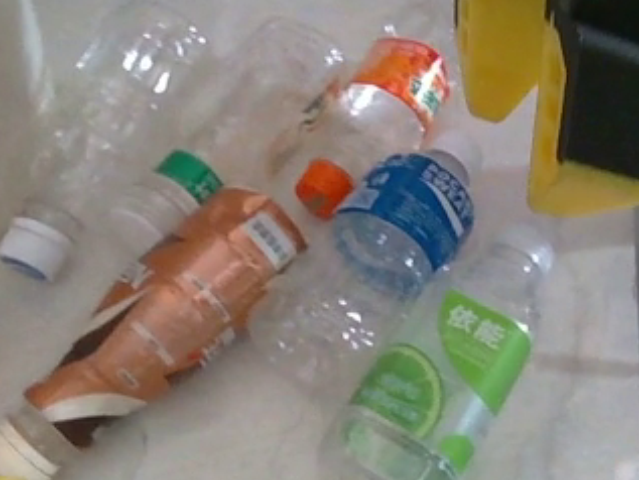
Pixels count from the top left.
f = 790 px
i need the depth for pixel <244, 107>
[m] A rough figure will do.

0.49 metres

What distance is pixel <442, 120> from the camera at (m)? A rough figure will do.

0.50 metres

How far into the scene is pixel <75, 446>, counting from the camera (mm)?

358 millimetres

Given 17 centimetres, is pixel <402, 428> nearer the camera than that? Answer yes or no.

no

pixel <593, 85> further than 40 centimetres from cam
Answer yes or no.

no

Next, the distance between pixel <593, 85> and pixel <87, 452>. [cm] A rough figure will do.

29 centimetres

